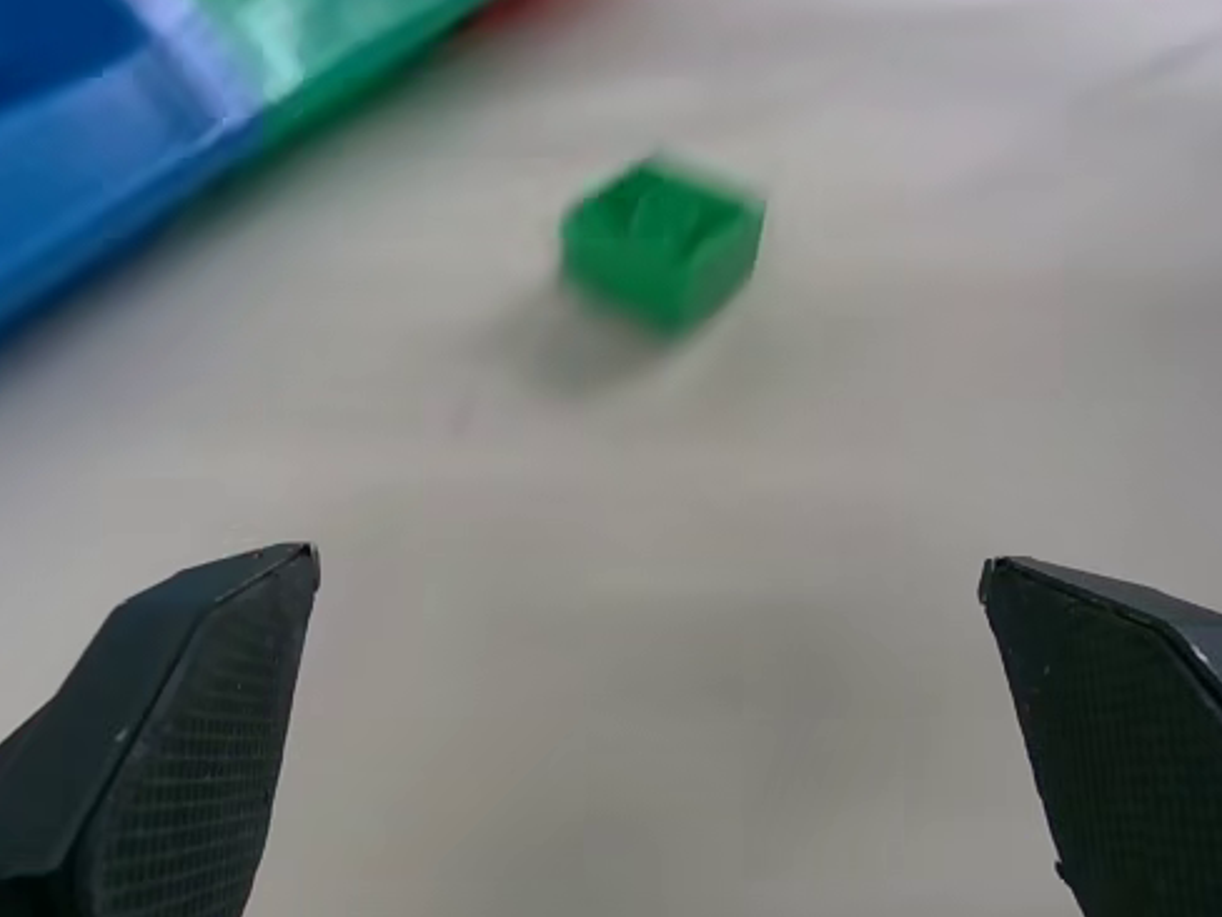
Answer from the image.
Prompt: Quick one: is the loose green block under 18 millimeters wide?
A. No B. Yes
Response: A

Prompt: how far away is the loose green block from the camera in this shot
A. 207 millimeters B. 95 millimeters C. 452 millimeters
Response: A

